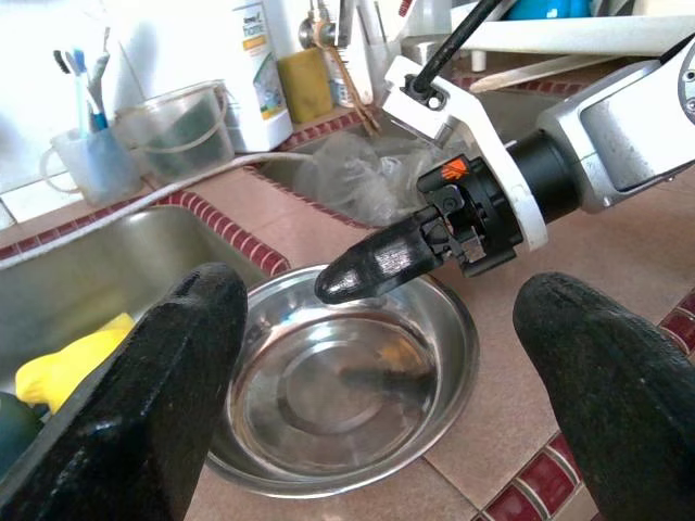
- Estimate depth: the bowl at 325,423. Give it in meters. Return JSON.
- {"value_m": 0.217}
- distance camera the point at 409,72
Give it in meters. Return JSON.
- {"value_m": 0.211}
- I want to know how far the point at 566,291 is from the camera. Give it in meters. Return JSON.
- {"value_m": 0.090}
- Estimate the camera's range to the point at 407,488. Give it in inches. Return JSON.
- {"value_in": 6.9}
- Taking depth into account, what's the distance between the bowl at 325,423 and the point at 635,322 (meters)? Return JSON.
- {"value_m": 0.172}
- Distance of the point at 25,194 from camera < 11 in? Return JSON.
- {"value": false}
